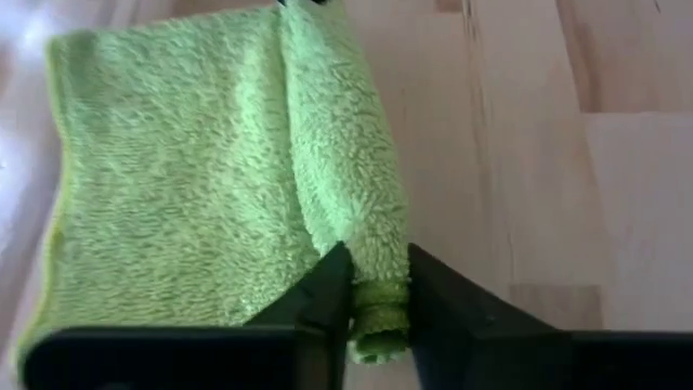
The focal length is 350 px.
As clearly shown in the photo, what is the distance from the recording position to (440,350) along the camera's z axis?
7.1 cm

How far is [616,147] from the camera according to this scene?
0.429 ft

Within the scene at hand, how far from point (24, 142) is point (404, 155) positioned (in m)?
0.156

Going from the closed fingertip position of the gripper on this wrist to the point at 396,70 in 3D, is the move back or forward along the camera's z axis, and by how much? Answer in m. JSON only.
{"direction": "forward", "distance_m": 0.037}

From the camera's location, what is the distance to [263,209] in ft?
0.415

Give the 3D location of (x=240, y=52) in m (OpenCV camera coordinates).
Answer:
(-0.046, -0.061, 0.147)

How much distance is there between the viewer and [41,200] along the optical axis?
0.135m

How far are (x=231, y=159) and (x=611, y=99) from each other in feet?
0.495

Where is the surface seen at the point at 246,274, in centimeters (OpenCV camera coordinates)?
(-3.6, 2.6, 12.1)

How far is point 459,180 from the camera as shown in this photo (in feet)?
0.429

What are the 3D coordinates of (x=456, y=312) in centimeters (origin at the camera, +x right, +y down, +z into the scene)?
(2.0, 2.1, 6.4)

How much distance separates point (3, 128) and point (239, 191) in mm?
109

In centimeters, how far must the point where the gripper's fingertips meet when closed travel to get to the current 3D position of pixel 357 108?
4.8

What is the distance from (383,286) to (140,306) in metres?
0.088

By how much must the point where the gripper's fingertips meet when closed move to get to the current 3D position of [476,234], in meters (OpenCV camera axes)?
(0.035, -0.006, 0.014)

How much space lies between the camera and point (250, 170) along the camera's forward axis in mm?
132

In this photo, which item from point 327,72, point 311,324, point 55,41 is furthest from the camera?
point 55,41

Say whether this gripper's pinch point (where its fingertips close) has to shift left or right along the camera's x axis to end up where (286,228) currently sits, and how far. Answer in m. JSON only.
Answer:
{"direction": "left", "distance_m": 0.032}

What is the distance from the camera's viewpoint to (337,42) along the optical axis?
123 millimetres

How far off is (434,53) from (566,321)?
0.369ft

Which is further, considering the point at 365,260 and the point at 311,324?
the point at 365,260

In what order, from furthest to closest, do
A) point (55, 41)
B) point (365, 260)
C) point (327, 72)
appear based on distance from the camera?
point (55, 41) > point (327, 72) > point (365, 260)

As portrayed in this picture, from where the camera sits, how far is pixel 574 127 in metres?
0.134

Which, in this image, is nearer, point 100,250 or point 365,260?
point 365,260

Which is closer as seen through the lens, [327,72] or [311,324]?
[311,324]

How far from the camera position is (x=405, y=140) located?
0.137m

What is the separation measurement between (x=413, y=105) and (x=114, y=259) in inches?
4.97
